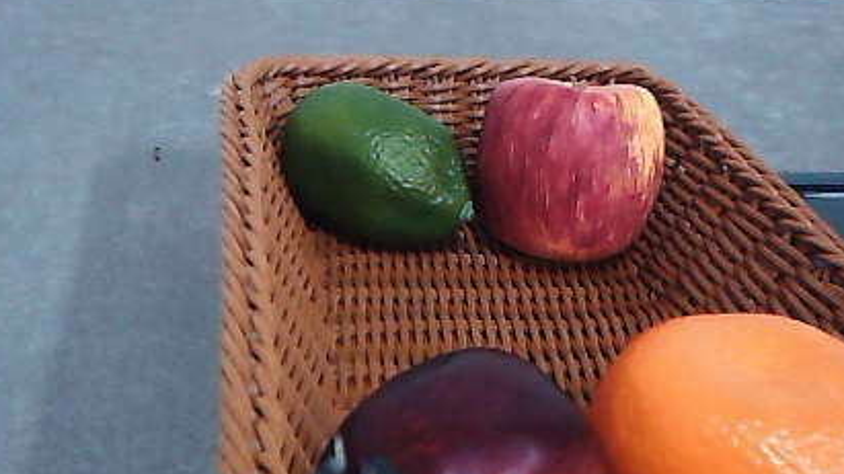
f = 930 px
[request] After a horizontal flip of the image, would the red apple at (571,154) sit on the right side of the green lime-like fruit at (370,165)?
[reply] No.
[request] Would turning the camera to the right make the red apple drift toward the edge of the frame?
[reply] No.
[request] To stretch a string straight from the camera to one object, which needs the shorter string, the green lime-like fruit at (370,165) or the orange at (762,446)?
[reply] The orange.
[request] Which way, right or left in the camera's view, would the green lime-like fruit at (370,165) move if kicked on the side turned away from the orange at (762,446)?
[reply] Right.
